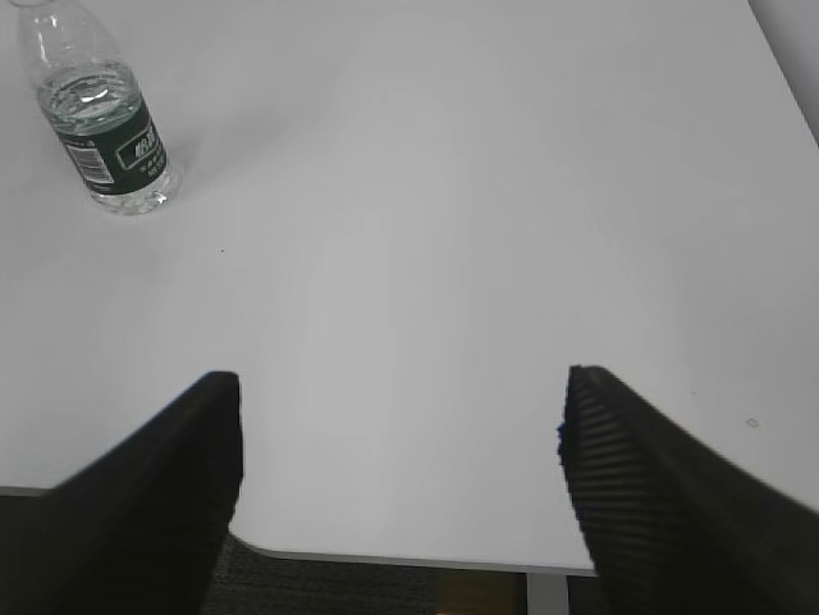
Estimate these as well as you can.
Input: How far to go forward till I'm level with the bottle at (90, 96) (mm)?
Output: 295 mm
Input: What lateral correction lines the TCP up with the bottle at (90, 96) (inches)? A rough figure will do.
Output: 7 in left
